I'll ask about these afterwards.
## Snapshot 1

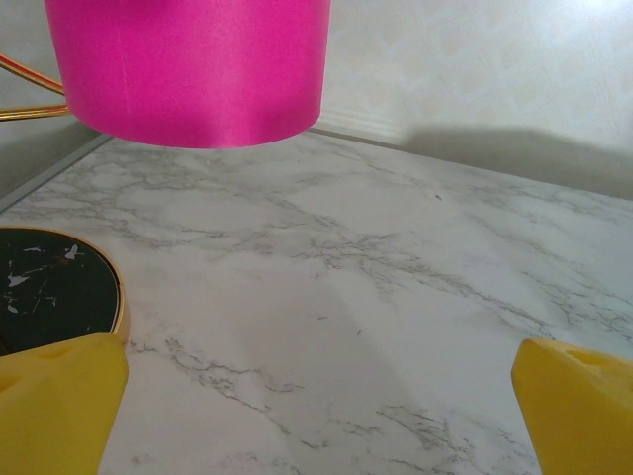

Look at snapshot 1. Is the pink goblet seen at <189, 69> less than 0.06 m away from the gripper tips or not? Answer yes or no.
no

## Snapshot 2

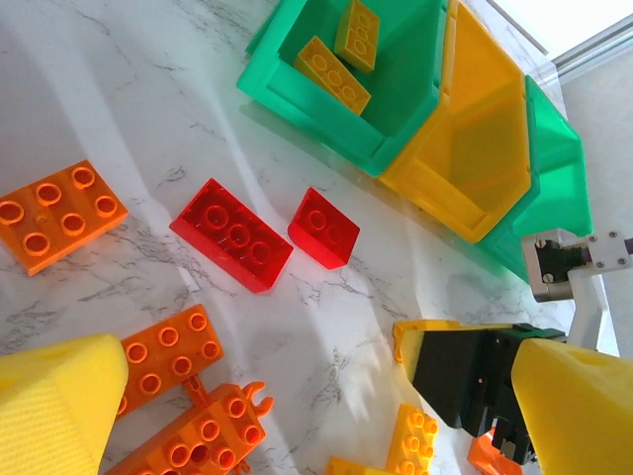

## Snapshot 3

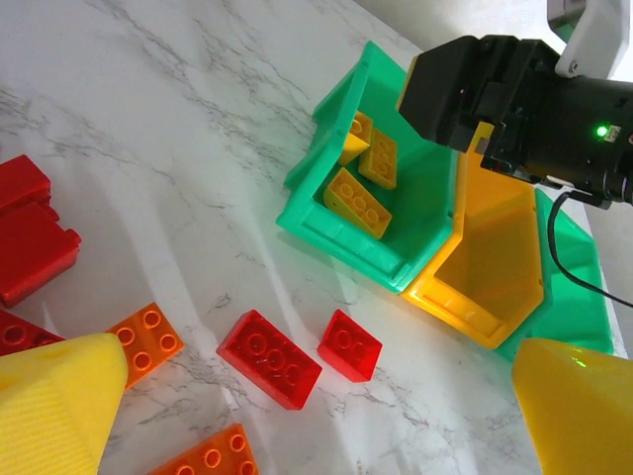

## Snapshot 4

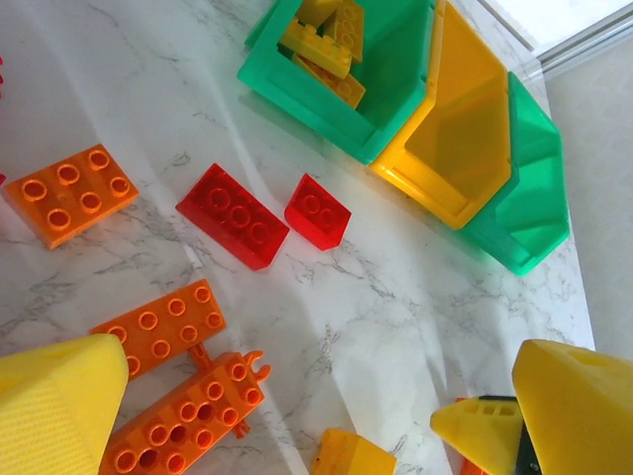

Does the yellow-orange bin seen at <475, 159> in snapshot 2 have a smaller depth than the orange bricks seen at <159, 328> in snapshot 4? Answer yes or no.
no

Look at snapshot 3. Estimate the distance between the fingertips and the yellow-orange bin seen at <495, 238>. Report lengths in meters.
about 0.380 m

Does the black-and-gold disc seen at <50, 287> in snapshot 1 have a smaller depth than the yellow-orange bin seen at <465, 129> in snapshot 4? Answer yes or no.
yes

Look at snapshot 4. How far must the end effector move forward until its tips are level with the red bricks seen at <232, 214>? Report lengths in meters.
about 0.141 m

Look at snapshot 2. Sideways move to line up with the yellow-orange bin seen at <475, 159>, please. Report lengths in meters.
0.150 m right

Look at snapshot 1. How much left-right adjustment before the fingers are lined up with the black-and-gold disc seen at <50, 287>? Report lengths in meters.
0.145 m left

